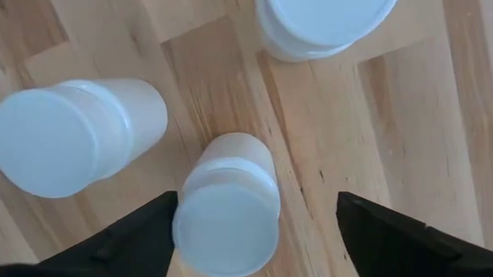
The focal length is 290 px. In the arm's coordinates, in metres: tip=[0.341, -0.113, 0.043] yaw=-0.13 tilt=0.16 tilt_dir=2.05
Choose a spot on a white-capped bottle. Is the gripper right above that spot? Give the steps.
White-capped bottle: pixel (228, 205)
Going straight down, the gripper lands at: (260, 202)
Gap right in the image ≈ -0.011 m
Gap up in the image ≈ 0.006 m
Image right, in the arm's axes = (cos(yaw), sin(yaw)) = (cos(-0.13), sin(-0.13)) = (0.992, -0.130)
Image up, in the arm's axes = (-sin(yaw), cos(yaw)) = (0.130, 0.992)
Move = gap right · image right + gap up · image up = -0.011 · (0.992, -0.130) + 0.006 · (0.130, 0.992) = (-0.010, 0.007) m
New position = tip + move = (0.341, -0.113) + (-0.010, 0.007) = (0.331, -0.106) m
Distance to move = √((-0.010)² + 0.007²) = 0.012 m
Lined up (within 0.02 m)? 0.012 < 0.02, so yes
